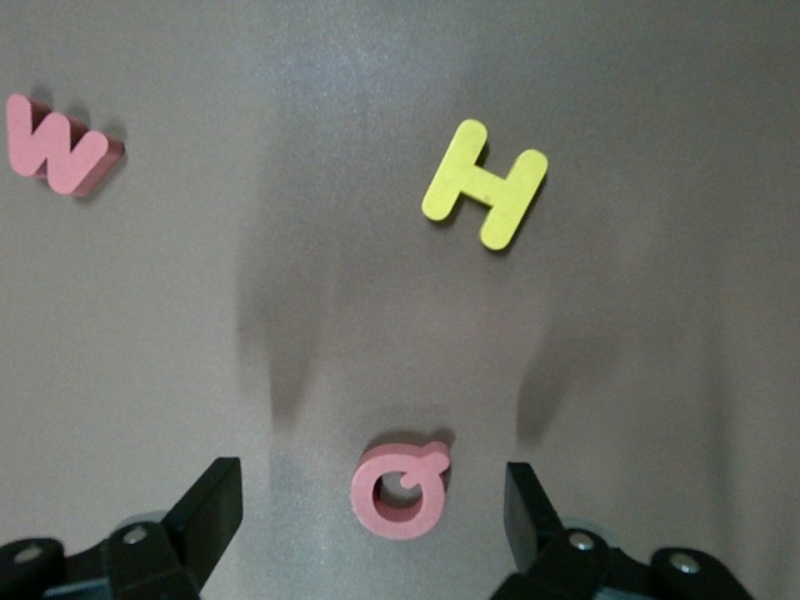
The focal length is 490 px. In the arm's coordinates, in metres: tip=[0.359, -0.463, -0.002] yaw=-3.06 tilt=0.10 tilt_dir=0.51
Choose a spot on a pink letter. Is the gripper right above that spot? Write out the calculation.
Pink letter: pixel (403, 491)
Where the gripper would land: (373, 487)
Error right in the picture ~ 0.010 m
Error up in the picture ~ -0.006 m
Picture right, in the arm's axes = (cos(yaw), sin(yaw)) = (cos(-3.06), sin(-3.06)) = (-0.997, -0.082)
Picture up, in the arm's axes = (-sin(yaw), cos(yaw)) = (0.082, -0.997)
Move = error right * picture right + error up * picture up = 0.010 * (-0.997, -0.082) + (-0.006) * (0.082, -0.997) = (-0.010, 0.005) m
Target = tip + move = (0.359, -0.463) + (-0.010, 0.005) = (0.349, -0.458) m
Length of the move = sqrt((-0.010)**2 + 0.005**2) = 0.011 m
Lined up (within 0.02 m)? 0.011 < 0.02, so yes
